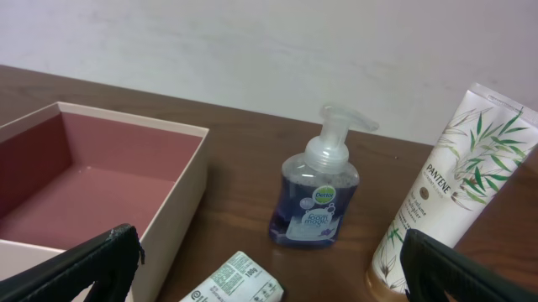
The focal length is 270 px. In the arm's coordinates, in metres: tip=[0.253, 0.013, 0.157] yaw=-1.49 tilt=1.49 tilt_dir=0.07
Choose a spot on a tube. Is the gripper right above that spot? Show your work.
Tube: pixel (488, 139)
Going straight down, the gripper lands: below the image
Offset right in the image ≈ 0.146 m
Offset up in the image ≈ 0.095 m
Image right, in the arm's axes = (cos(yaw), sin(yaw)) = (cos(-1.49), sin(-1.49)) = (0.081, -0.997)
Image up, in the arm's axes = (-sin(yaw), cos(yaw)) = (0.997, 0.081)
Move = offset right × image right + offset up × image up = 0.146 × (0.081, -0.997) + 0.095 × (0.997, 0.081) = (0.107, -0.138) m
New position = tip + move = (0.253, 0.013) + (0.107, -0.138) = (0.360, -0.125) m
Length of the move = √(0.107² + (-0.138)²) = 0.175 m
Lined up (within 0.02 m)? 0.175 ≥ 0.02, so no
